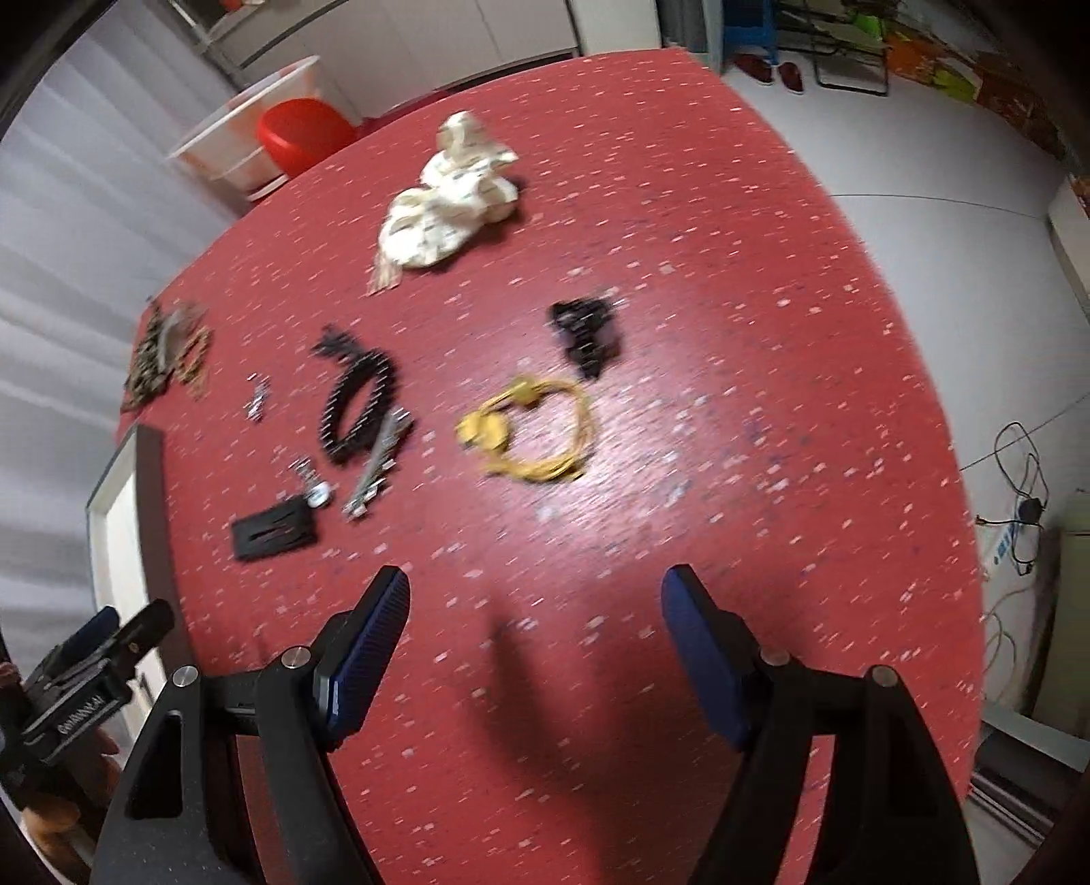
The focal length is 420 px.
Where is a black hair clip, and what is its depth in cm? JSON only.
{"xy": [584, 324], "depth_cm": 16.9}
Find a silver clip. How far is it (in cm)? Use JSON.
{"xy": [395, 425], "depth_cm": 19.8}
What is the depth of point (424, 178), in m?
0.22
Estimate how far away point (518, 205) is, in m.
0.22
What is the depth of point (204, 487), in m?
0.25
